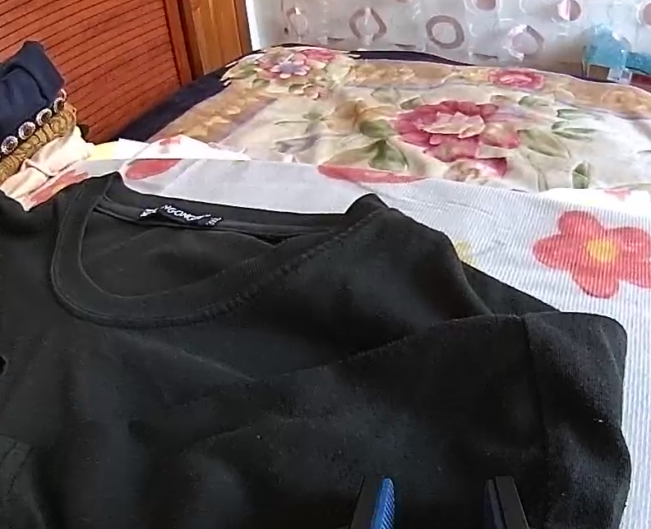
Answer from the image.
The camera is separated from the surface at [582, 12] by 151.9 cm.
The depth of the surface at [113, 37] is 109.3 cm.
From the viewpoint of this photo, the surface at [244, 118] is 108.4 cm away.
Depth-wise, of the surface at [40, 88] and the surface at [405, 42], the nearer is the surface at [40, 88].
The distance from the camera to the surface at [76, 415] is 16.3 cm.
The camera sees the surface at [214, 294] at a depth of 19.8 cm.
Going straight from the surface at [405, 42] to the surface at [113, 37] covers 121.2 cm.
